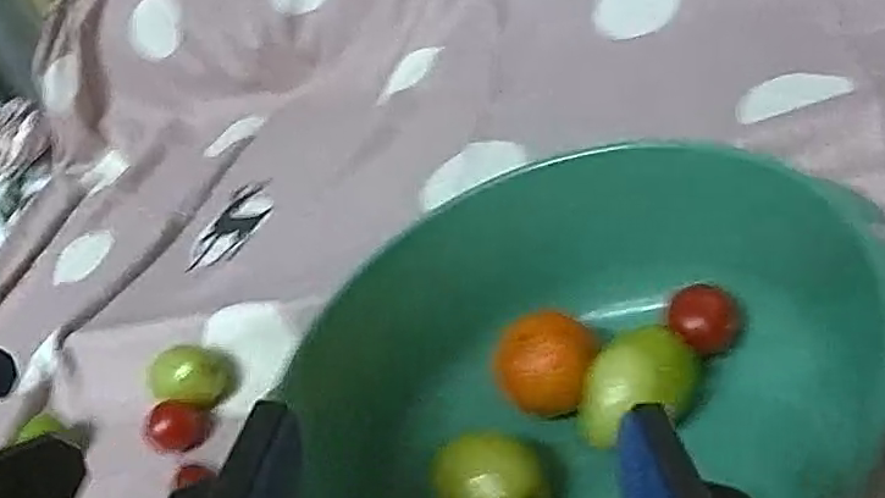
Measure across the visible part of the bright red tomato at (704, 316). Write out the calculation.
Real size ~ 3.0 cm
Edges: (678, 290), (732, 344)
Size in the image = sqrt((732 - 678)**2 + (344 - 290)**2) = 76 px
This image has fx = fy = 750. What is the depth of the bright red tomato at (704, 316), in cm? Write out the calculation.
Depth = focal length * real size / size in the image = 750 * 3.0 / 76 = 29.6 cm
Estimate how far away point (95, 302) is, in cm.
49.5
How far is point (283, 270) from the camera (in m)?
0.471
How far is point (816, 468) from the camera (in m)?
0.227
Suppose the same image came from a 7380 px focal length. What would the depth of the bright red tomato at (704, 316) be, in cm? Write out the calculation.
Depth = focal length * real size / size in the image = 7380 * 3.0 / 76 = 291.3 cm
